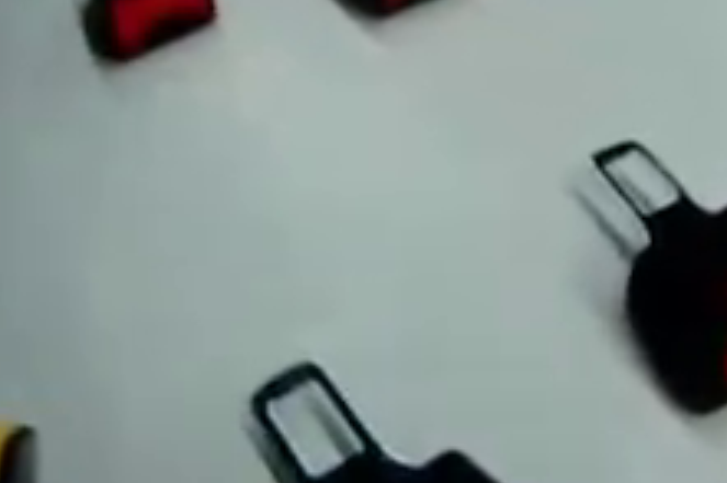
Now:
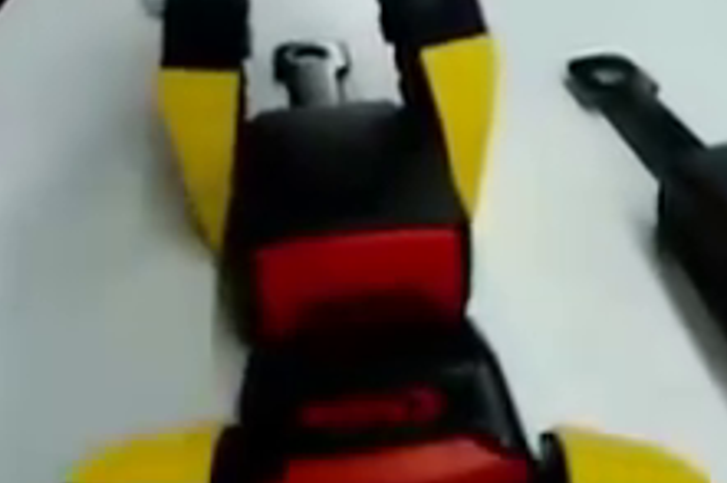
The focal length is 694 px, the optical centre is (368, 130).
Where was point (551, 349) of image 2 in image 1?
[257, 22]
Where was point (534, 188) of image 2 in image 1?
out of view
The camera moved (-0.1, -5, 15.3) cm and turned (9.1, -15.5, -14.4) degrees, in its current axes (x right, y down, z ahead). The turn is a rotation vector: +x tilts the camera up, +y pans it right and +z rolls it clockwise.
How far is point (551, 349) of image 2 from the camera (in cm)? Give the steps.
Match in image 1: (257, 22)
Lens distortion: too large to triangulate
Estimated depth ≈ 14.8 cm
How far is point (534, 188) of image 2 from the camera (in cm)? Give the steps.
Match in image 1: out of view, so can't triangulate
Estimated depth ≈ 19.8 cm
